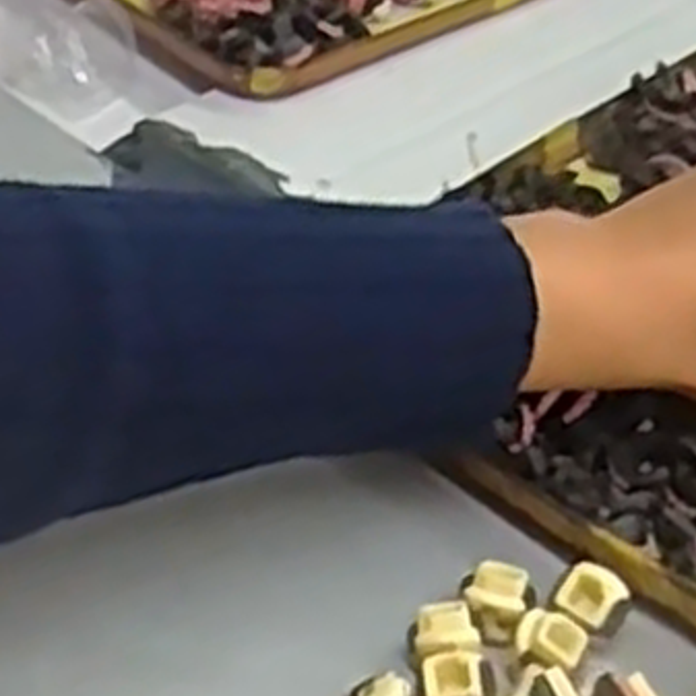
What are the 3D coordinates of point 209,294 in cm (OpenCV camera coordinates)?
(-2.7, -1.0, 29.6)

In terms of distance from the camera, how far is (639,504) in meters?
0.361

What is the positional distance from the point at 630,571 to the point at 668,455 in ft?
0.122

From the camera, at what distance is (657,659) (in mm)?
343

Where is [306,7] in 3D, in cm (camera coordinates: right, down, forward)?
(-1.5, -12.0, 53.5)

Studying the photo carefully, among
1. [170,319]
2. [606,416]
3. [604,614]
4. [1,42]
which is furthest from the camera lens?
[1,42]

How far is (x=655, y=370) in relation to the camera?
0.355 m

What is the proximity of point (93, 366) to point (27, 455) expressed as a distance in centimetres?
2.1

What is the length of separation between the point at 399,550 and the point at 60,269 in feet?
0.390

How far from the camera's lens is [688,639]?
1.134 feet

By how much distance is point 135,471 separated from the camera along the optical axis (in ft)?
1.011

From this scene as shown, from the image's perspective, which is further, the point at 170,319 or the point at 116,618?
the point at 116,618

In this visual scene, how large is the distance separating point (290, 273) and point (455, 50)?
25.8 cm

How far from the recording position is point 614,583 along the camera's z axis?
1.115 feet

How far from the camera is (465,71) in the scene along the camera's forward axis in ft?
1.751

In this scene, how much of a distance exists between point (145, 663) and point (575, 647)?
0.305 ft

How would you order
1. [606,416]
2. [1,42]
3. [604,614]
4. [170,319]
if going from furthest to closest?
[1,42] → [606,416] → [604,614] → [170,319]

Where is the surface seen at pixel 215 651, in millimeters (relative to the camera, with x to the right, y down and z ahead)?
(-30, 68, 343)

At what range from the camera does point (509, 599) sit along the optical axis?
33.7 centimetres

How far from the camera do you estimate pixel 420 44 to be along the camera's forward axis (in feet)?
1.777

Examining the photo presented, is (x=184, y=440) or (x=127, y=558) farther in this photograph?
(x=127, y=558)

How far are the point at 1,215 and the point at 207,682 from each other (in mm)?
115
